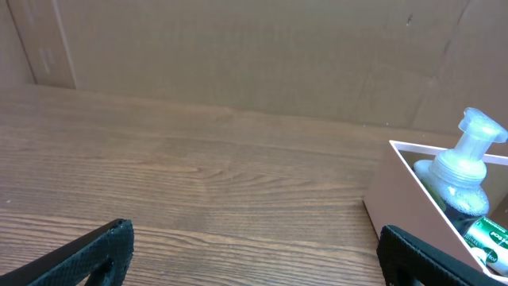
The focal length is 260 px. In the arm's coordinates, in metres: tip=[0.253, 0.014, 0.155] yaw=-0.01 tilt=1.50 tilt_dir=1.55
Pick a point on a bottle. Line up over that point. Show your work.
Bottle: pixel (450, 175)
Going straight down, the gripper lands: below the image
Error right in the image ≈ 0.198 m
Error up in the image ≈ 0.134 m
Image right, in the arm's axes = (cos(yaw), sin(yaw)) = (cos(-0.01), sin(-0.01)) = (1.000, -0.010)
Image up, in the arm's axes = (-sin(yaw), cos(yaw)) = (0.010, 1.000)
Move = error right · image right + error up · image up = 0.198 · (1.000, -0.010) + 0.134 · (0.010, 1.000) = (0.199, 0.132) m
Target = tip + move = (0.253, 0.014) + (0.199, 0.132) = (0.452, 0.146) m
Distance to move = √(0.199² + 0.132²) = 0.239 m
Lined up before the move (within 0.02 m)? 0.239 ≥ 0.02, so no
